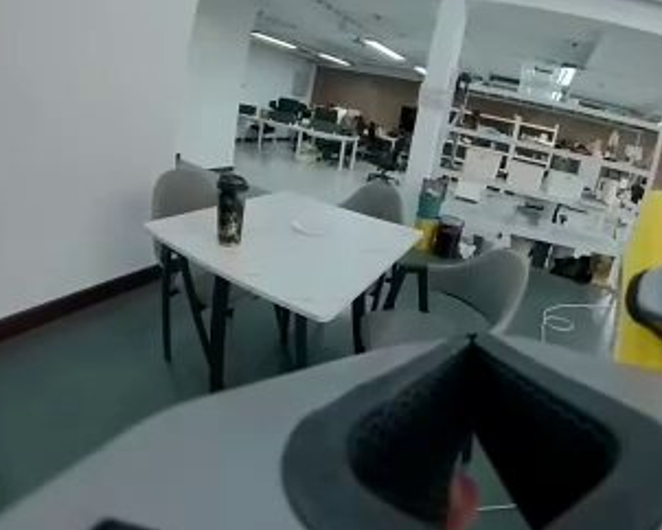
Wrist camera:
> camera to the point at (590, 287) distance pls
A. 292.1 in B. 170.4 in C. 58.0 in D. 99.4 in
D. 99.4 in
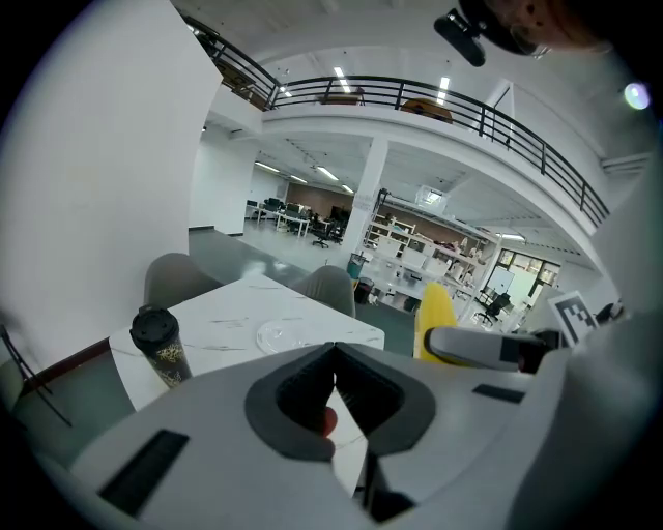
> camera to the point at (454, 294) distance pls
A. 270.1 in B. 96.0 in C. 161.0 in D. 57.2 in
B. 96.0 in
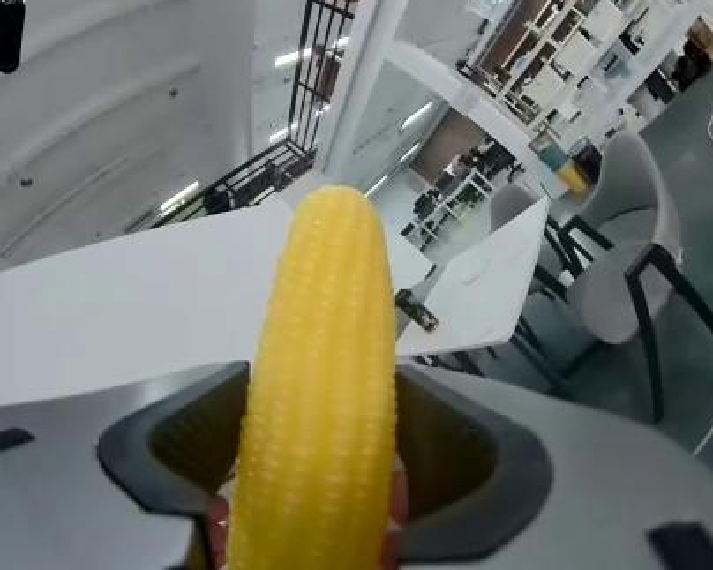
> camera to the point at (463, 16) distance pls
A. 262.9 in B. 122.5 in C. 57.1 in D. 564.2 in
B. 122.5 in
